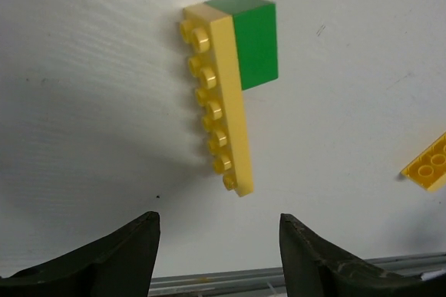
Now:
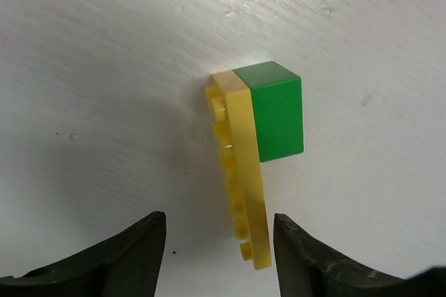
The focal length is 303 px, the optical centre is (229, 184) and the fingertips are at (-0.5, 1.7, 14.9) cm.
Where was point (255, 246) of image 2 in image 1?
[239, 173]
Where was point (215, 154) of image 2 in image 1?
[191, 92]
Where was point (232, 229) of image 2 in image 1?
[212, 164]
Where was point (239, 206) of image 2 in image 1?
[223, 136]
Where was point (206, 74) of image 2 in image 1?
[177, 8]
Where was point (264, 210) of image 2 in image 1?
[246, 137]
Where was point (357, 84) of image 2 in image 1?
[312, 15]
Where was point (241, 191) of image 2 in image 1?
[225, 122]
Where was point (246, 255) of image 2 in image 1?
[230, 185]
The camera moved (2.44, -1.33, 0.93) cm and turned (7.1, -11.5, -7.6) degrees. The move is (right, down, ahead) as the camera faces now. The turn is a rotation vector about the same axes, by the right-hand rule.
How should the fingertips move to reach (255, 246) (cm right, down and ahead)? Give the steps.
In image 1: (239, 173)
Lens distortion: small
Corrected for the turn = (239, 173) rotated by (-7.1, 11.5, 7.6) degrees = (300, 216)
Disparity in x = 300 − 255 = 45 px
Pixels from centre = 300 − 229 = 71 px
Depth = (focal length × move right − pixels from centre × move ahead) ÷ disparity = (303 × 2.44 − 71 × 0.93) ÷ 45 = (739.32 − 66.03) ÷ 45 = 673.29 ÷ 45 = 15.0 cm
Right of the camera = (x − centre x) × depth ÷ focal length = (255 − 229) × 15.0 ÷ 303 = 1.3 cm
Down from the camera = (y − centre y) × depth ÷ focal length = (246 − 184) × 15.0 ÷ 303 = 3.1 cm
Offset = (right, down, depth) − fingertips = (1.3, 3.1, 15.0) − (-0.5, 1.7, 14.9) = (1.8, 1.4, 0.1) cm
Between the fingers? yes
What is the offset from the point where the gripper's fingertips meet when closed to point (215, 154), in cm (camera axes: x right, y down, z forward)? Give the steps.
In image 1: (191, 92)
Lens distortion: small
Corrected for the turn = (191, 92) rotated by (-7.1, 11.5, 7.6) degrees = (262, 132)
Disparity in x = 262 − 215 = 47 px
Pixels from centre = 262 − 229 = 33 px
Depth = (focal length × move right − pixels from centre × move ahead) ÷ disparity = (303 × 2.44 − 33 × 0.93) ÷ 47 = (739.32 − 30.69) ÷ 47 = 708.63 ÷ 47 = 15.1 cm
Right of the camera = (x − centre x) × depth ÷ focal length = (215 − 229) × 15.1 ÷ 303 = -0.7 cm
Down from the camera = (y − centre y) × depth ÷ focal length = (154 − 184) × 15.1 ÷ 303 = -1.5 cm
Offset = (right, down, depth) − fingertips = (-0.7, -1.5, 15.1) − (-0.5, 1.7, 14.9) = (-0.2, -3.2, 0.2) cm
Between the fingers? no
